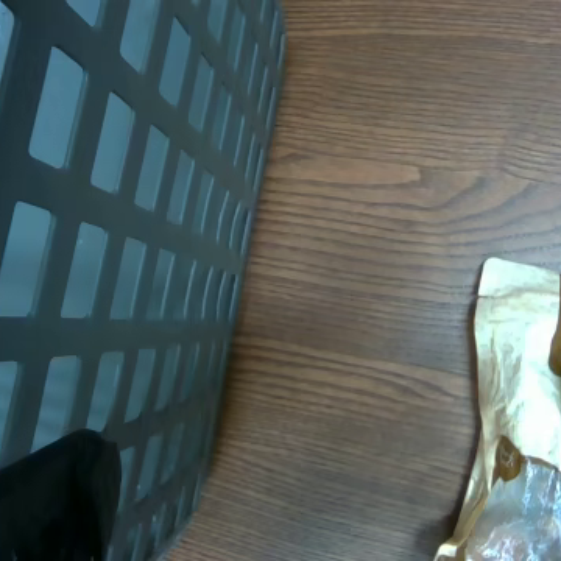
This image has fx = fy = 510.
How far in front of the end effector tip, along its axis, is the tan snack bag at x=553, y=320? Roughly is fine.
roughly 7 inches
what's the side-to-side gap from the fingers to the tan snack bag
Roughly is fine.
right 4 inches
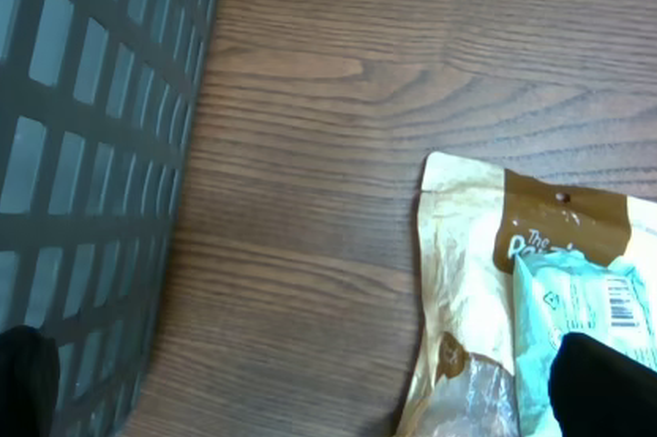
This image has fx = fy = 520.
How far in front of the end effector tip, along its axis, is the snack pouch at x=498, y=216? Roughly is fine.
roughly 6 inches
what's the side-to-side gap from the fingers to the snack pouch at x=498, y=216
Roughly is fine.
right 4 inches
